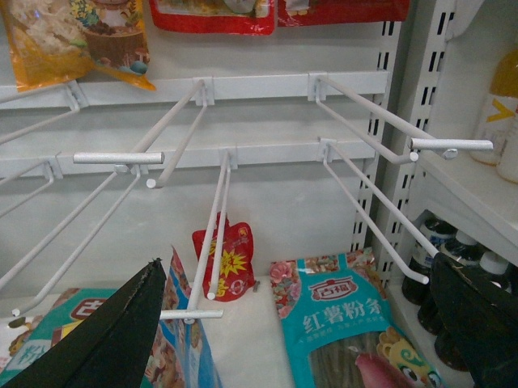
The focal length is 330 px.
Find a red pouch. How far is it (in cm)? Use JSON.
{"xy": [295, 12], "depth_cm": 38.5}
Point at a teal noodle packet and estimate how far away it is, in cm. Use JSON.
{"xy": [344, 341], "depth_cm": 45.7}
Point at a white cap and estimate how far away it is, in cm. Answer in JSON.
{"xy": [494, 263], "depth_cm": 42.7}
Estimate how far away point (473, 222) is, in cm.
41.0
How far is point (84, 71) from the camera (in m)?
0.383
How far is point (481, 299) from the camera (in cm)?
7.8
